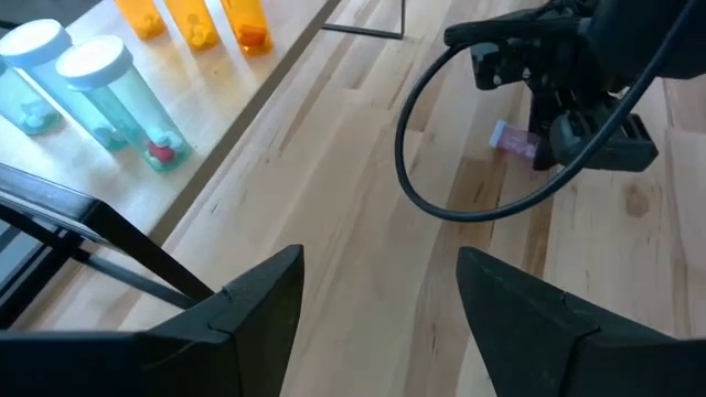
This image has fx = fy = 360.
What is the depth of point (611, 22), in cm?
20.2
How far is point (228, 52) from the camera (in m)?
0.237
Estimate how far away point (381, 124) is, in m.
0.389
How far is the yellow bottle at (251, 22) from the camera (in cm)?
22.2
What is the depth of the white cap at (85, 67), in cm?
13.0
